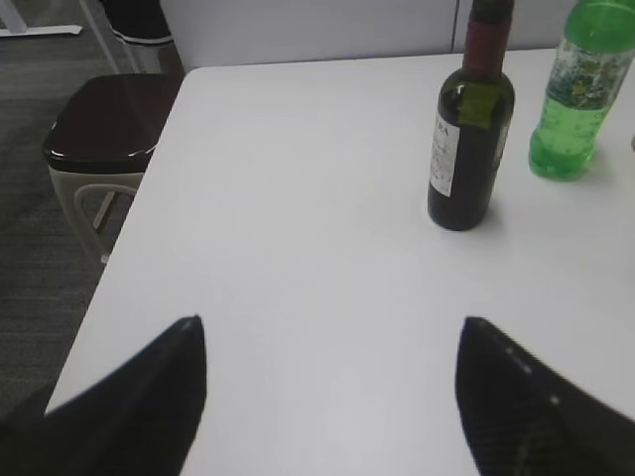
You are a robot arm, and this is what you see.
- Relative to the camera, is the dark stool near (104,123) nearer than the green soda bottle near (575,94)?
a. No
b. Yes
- a
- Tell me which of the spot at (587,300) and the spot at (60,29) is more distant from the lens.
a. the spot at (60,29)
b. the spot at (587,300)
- a
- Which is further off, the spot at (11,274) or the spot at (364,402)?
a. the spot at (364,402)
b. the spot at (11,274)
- b
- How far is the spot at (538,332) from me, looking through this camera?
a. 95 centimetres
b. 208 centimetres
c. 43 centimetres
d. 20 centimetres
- c
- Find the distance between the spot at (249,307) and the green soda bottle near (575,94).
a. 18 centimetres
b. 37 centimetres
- b
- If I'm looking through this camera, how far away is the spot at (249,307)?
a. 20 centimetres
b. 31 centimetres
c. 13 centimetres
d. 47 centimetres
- d
